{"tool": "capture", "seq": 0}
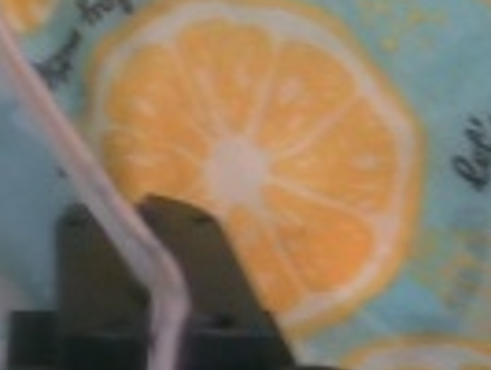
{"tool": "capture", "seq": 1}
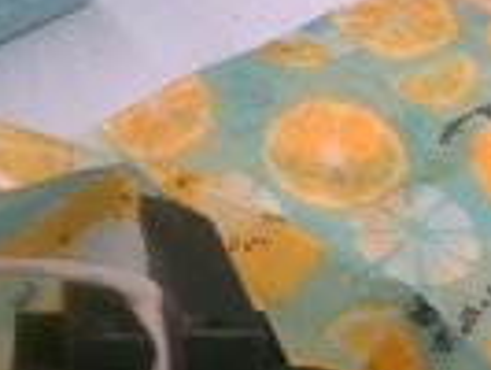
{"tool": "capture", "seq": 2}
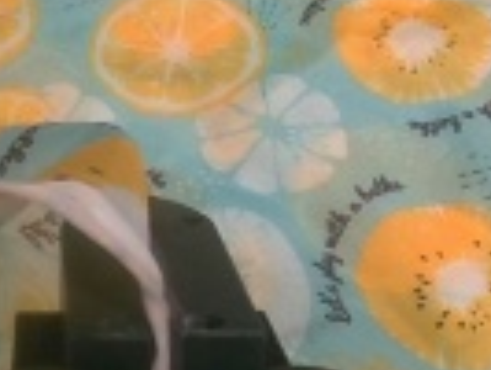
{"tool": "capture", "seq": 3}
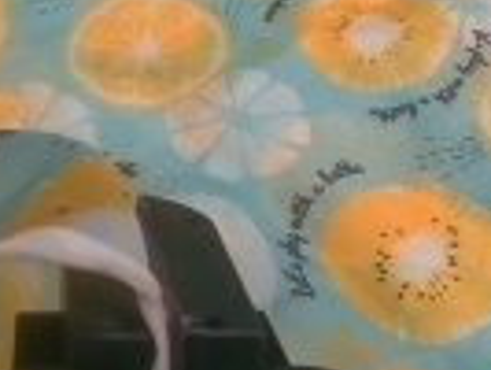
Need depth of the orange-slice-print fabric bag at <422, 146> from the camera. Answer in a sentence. The picture puts the orange-slice-print fabric bag at <422, 146> at a depth of 9.5 inches.
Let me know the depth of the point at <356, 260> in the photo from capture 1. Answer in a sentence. The camera is separated from the point at <356, 260> in the photo from capture 1 by 11.2 inches.
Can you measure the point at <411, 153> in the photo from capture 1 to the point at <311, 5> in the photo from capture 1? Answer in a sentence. The distance separating the point at <411, 153> in the photo from capture 1 and the point at <311, 5> in the photo from capture 1 is roughly 3.6 inches.
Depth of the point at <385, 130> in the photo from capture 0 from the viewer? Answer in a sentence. From where the picture was taken, the point at <385, 130> in the photo from capture 0 is about 4.0 inches away.
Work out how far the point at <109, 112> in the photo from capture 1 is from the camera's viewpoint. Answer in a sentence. The estimated depth of the point at <109, 112> in the photo from capture 1 from the camera is 12.7 inches.
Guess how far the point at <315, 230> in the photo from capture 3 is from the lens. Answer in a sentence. The camera is separated from the point at <315, 230> in the photo from capture 3 by 8.8 inches.
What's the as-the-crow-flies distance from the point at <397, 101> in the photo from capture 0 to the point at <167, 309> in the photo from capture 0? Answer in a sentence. The Euclidean distance from the point at <397, 101> in the photo from capture 0 to the point at <167, 309> in the photo from capture 0 measures 1.6 inches.
